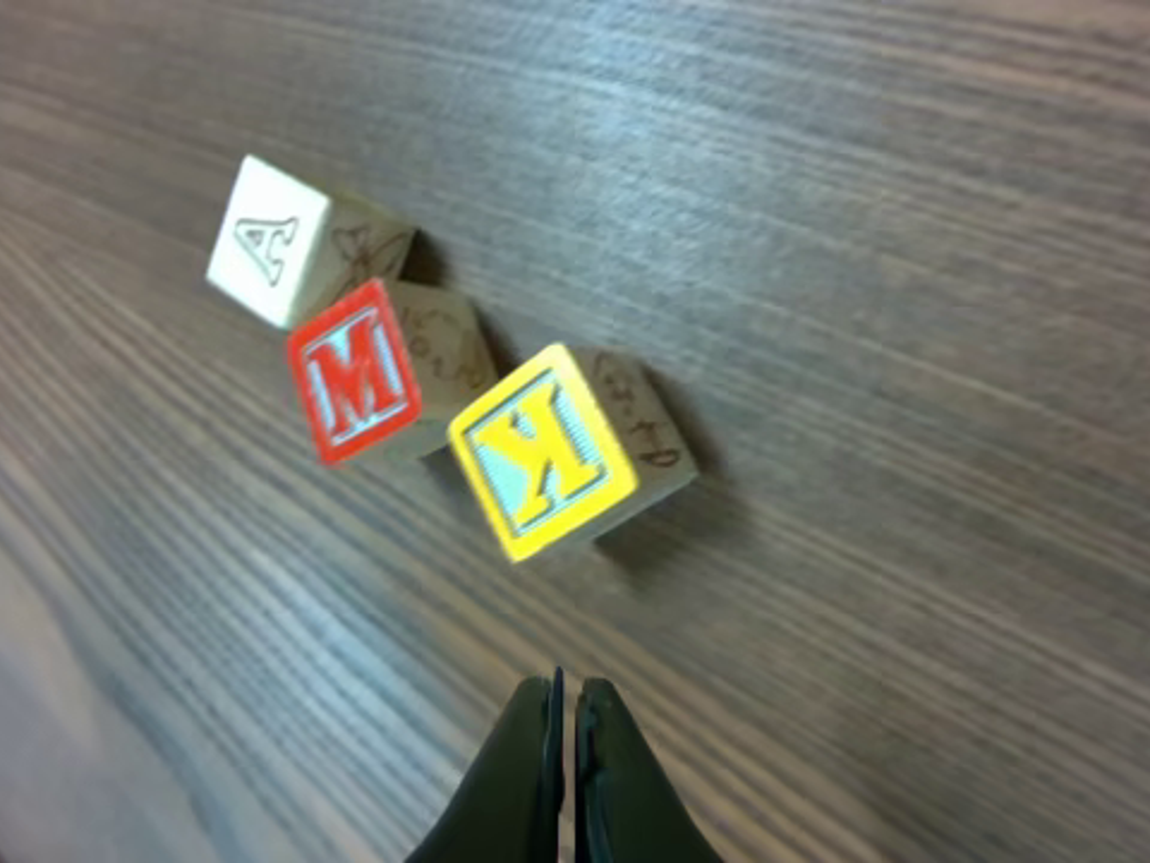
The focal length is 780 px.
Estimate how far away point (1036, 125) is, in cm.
12.4
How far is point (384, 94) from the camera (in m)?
0.190
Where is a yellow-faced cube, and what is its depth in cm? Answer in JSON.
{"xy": [571, 454], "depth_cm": 13.3}
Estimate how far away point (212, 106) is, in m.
0.220
